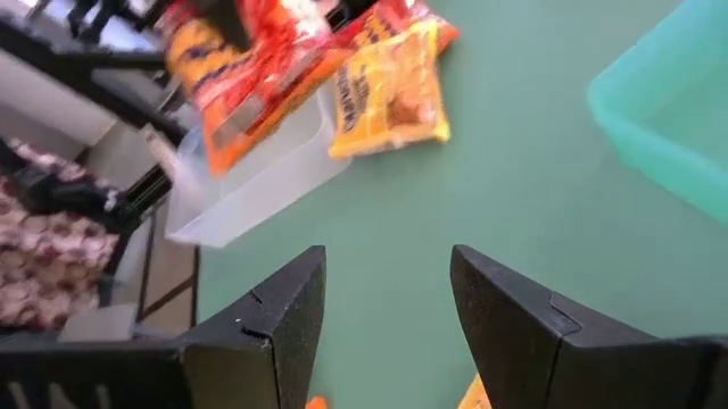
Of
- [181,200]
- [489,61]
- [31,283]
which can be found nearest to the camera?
[489,61]

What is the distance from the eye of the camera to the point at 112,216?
67.6 cm

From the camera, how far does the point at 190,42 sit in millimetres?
251

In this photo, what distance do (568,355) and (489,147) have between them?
0.28m

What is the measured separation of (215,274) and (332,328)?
0.693 feet

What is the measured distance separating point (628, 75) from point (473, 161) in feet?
0.41

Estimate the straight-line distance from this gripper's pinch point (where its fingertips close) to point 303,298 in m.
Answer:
0.04

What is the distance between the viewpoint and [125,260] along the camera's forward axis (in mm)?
2444

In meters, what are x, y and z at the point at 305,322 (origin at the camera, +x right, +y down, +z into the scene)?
(-0.012, 0.025, 0.079)

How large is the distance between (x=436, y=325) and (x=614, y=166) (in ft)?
0.56

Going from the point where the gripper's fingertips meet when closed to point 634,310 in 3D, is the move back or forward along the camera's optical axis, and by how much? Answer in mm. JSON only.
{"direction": "forward", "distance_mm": 107}

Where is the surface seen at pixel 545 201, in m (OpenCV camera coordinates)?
(0.134, -0.002, 0.273)

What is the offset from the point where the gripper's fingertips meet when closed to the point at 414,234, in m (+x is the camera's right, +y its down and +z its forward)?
(0.035, 0.007, 0.218)

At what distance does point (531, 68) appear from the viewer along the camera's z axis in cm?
33.2

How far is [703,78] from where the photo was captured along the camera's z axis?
0.810 feet

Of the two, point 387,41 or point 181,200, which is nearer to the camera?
point 387,41

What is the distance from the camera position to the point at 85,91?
500 mm

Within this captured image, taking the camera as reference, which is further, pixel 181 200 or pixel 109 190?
pixel 109 190

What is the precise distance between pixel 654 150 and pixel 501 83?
171 mm

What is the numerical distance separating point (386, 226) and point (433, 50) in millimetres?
185

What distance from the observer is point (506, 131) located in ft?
1.05

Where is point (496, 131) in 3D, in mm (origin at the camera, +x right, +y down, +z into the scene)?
(117, -64, 325)

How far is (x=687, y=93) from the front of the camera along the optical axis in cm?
24.9

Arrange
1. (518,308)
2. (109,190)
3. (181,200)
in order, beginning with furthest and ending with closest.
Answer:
(109,190) > (181,200) > (518,308)

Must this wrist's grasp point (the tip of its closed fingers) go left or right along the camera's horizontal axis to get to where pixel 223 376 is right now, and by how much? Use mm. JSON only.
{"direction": "left", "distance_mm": 26}

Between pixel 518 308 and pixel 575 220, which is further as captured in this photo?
pixel 575 220

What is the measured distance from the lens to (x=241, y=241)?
468 millimetres
